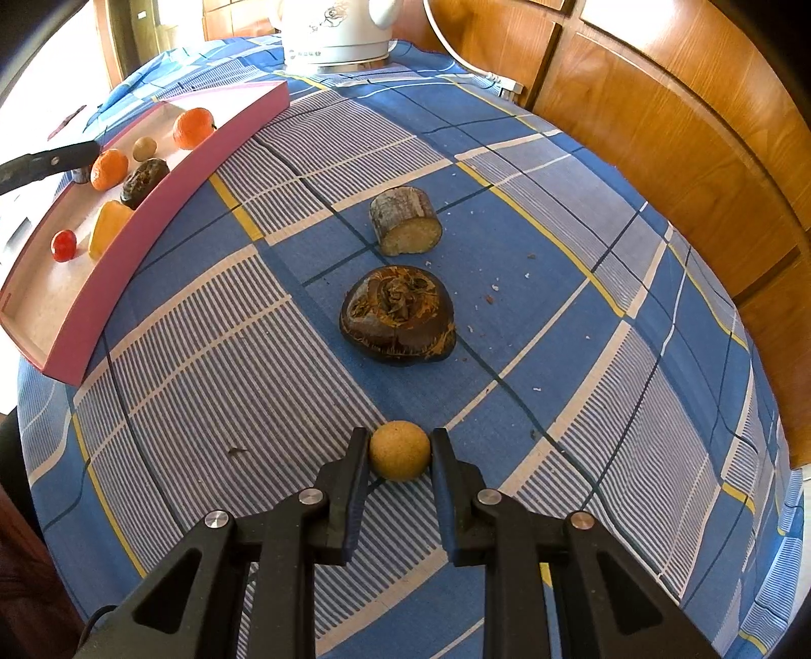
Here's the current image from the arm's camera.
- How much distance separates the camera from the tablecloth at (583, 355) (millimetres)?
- 153 millimetres.
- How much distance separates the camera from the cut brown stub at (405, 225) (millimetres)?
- 140 millimetres.
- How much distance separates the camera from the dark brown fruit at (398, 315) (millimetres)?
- 122 millimetres.
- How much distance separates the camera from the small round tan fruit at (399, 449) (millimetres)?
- 104 millimetres.
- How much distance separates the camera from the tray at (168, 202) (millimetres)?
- 139 millimetres.
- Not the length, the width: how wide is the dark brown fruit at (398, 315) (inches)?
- 1.9 inches.
